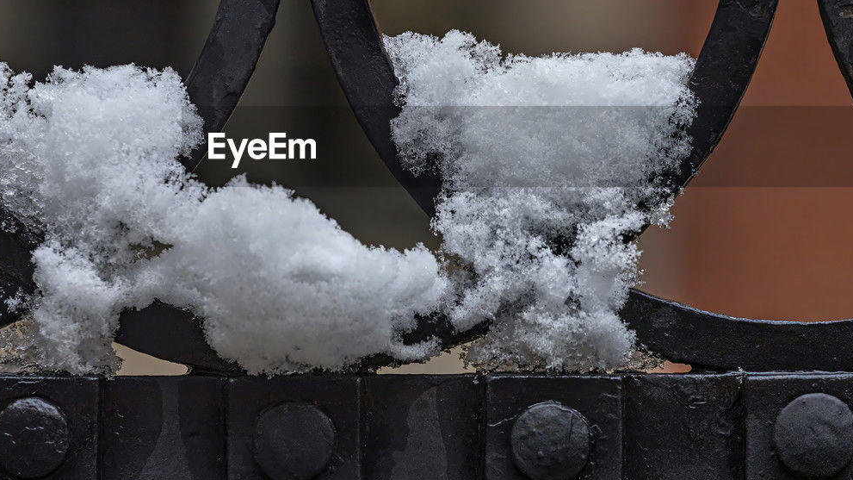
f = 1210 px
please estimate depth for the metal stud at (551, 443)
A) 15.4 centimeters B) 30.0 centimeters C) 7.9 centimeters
B
